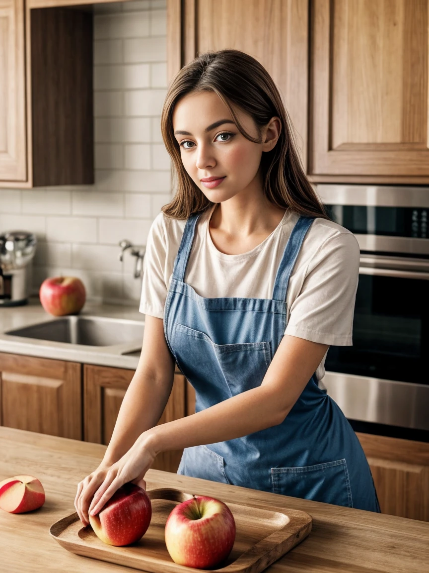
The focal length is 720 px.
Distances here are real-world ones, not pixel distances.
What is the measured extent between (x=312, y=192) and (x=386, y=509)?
118cm

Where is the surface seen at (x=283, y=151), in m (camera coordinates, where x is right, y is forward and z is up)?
(0.14, 1.50, 0.28)

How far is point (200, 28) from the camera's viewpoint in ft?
7.97

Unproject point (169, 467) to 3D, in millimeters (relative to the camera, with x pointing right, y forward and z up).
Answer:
(-156, 2459, -620)

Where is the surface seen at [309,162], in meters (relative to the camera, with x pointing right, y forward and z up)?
(0.31, 2.33, 0.40)

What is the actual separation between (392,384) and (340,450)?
784mm

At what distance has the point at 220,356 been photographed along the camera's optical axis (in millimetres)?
1484

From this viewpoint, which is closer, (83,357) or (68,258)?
(83,357)

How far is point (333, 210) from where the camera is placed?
7.60 ft

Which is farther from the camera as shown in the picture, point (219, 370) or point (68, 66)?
point (68, 66)

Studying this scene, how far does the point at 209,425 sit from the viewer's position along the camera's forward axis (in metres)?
1.25

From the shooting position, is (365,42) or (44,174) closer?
(365,42)

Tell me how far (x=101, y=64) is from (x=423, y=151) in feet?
5.14

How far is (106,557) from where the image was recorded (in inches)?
42.0

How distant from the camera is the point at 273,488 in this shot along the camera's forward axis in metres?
1.48

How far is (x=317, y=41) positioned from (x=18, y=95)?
125cm

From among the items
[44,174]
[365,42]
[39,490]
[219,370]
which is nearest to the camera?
[39,490]

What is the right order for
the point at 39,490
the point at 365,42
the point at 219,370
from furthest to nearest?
the point at 365,42, the point at 219,370, the point at 39,490

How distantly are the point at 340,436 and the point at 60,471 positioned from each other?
59 centimetres

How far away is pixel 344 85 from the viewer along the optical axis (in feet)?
7.36

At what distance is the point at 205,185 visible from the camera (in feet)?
4.54

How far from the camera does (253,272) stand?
1489 mm

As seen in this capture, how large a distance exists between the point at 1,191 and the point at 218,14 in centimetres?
153
